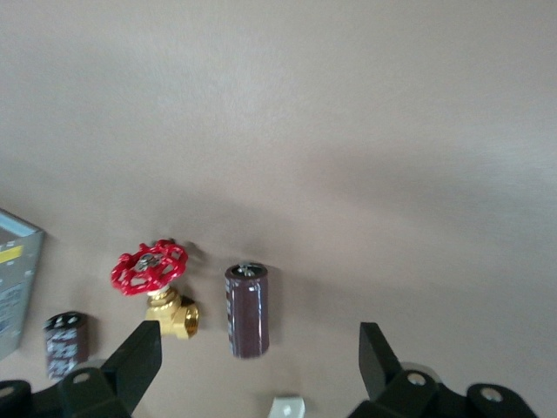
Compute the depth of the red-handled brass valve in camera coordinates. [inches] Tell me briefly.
8.5 inches or so.

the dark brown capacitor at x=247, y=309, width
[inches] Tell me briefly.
1.1 inches or so.

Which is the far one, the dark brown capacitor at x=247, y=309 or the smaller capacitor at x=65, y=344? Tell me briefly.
the smaller capacitor

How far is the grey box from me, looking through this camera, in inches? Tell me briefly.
Somewhere near 10.5 inches.

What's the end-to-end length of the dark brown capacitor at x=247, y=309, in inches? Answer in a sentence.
I'd put the dark brown capacitor at x=247, y=309 at 2.6 inches.

